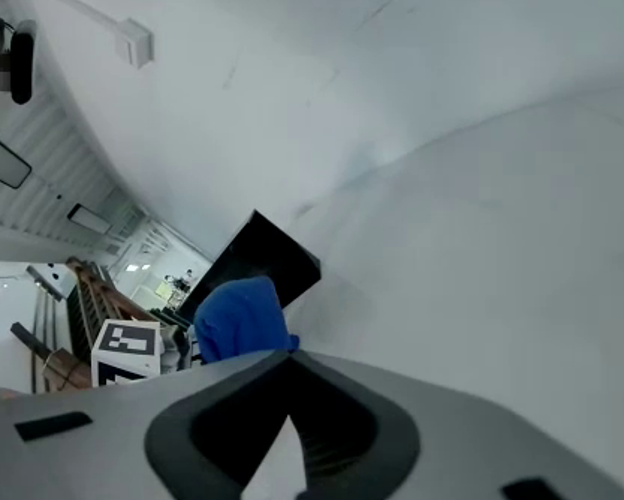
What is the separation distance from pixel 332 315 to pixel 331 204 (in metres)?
0.271

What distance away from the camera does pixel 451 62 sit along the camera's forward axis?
18.6 centimetres

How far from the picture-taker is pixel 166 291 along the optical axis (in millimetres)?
3604

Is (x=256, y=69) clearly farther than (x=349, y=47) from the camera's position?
Yes

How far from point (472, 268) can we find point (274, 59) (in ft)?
1.198

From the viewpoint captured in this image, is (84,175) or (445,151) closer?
(445,151)

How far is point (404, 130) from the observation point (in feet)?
0.965

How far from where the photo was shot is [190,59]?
12.44 inches

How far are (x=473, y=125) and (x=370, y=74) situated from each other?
14.6 cm

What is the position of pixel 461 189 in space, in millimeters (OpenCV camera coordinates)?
(148, -58, 200)

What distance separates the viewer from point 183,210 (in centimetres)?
147.2

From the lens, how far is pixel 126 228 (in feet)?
10.534

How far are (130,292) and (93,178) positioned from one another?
2206 millimetres

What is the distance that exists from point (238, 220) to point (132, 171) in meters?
1.114

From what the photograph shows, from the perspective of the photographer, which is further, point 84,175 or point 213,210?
point 84,175

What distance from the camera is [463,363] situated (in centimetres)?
11.6

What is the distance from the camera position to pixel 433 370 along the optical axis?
128 millimetres

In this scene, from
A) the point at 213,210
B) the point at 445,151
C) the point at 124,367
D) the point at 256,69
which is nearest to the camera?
the point at 124,367

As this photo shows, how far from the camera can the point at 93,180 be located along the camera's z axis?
1.918 meters

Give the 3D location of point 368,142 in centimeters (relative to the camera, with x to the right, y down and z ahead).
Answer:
(9.4, -17.1, 34.2)

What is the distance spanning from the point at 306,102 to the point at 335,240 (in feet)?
0.747

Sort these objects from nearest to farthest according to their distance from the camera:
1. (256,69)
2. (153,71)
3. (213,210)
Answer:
(256,69), (153,71), (213,210)

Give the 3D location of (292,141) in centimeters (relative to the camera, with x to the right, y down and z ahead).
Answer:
(-3.6, -21.4, 41.8)
